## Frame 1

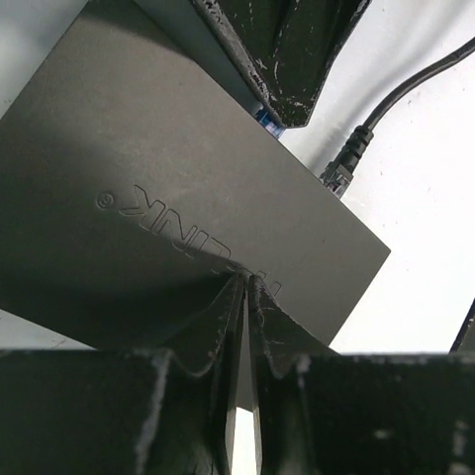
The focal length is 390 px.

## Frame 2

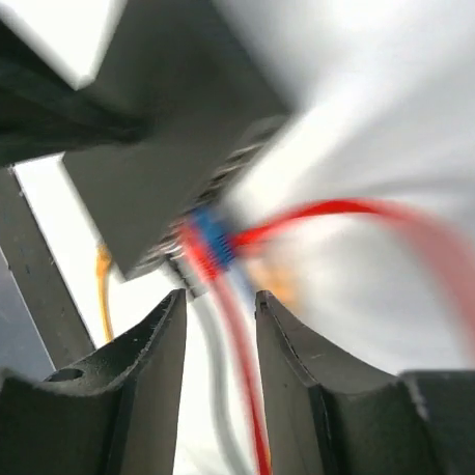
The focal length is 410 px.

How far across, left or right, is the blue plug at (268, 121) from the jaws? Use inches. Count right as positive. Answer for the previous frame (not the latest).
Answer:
+0.4
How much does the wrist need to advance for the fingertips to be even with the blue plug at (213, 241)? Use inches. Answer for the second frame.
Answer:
2.4
